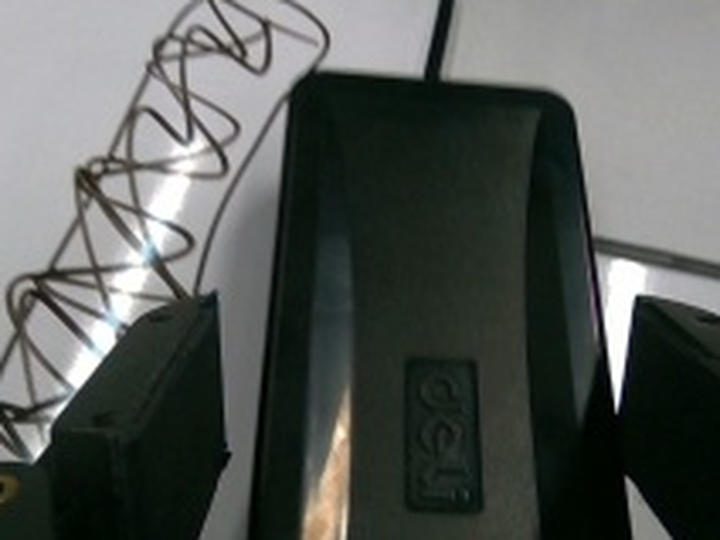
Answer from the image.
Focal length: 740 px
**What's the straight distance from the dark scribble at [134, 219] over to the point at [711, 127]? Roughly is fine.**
Best guess: 13 centimeters.

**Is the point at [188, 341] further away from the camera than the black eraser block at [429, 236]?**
no

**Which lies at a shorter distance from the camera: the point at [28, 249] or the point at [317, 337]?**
The point at [317, 337] is the nearer one.

